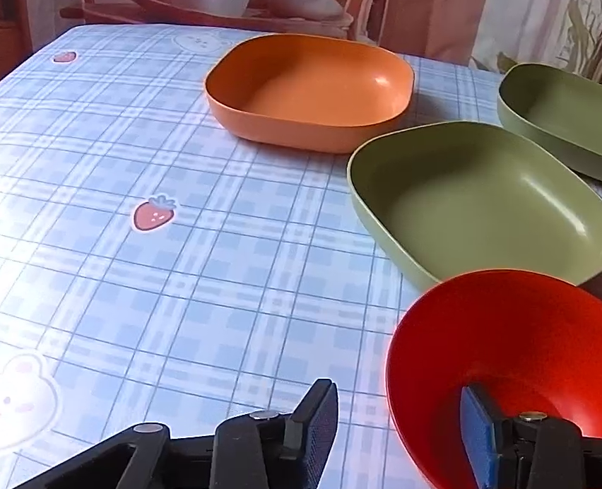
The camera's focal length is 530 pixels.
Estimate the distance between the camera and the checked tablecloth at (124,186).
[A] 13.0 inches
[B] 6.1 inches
[A] 13.0 inches
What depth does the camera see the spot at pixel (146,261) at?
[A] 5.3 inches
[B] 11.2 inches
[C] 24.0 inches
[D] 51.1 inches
[B] 11.2 inches
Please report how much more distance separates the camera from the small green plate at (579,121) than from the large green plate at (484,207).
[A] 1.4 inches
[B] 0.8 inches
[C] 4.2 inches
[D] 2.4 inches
[C] 4.2 inches
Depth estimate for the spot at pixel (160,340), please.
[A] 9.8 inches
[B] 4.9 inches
[A] 9.8 inches
